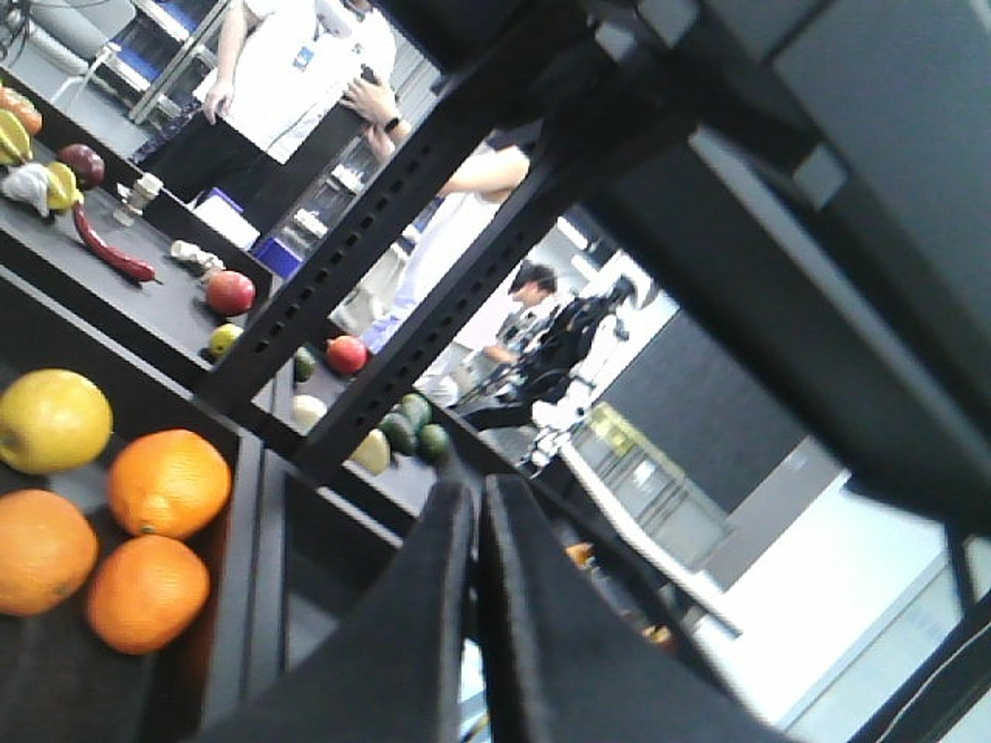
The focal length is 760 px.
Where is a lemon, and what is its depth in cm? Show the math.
Location: (56, 417)
Endpoints: (56, 369), (56, 471)
Apparent size = 471 - 369 = 102 px
Physical size ≈ 8.0 cm
Depth = focal length · physical size / apparent size = 760 · 8.0 / 102 = 59.6 cm
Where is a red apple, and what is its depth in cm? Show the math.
Location: (228, 287)
Endpoints: (206, 294), (254, 294)
Apparent size = 254 - 206 = 48 px
Physical size ≈ 7.9 cm
Depth = focal length · physical size / apparent size = 760 · 7.9 / 48 = 125.1 cm
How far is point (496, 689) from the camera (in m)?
0.093
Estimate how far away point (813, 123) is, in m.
0.451
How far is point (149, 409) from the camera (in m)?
0.771
